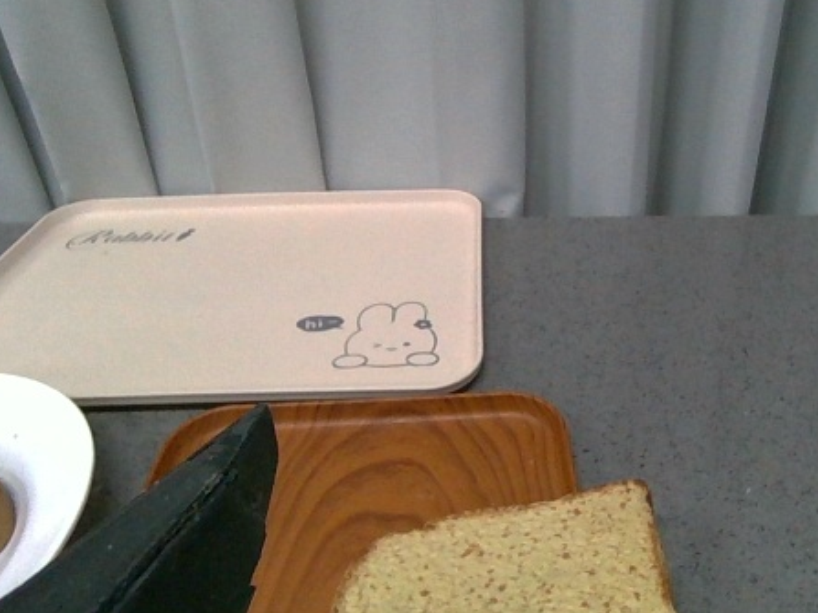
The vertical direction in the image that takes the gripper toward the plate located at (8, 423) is down.
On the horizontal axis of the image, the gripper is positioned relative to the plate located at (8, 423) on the right.
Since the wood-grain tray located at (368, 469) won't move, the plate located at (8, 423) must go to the right in the image to meet it.
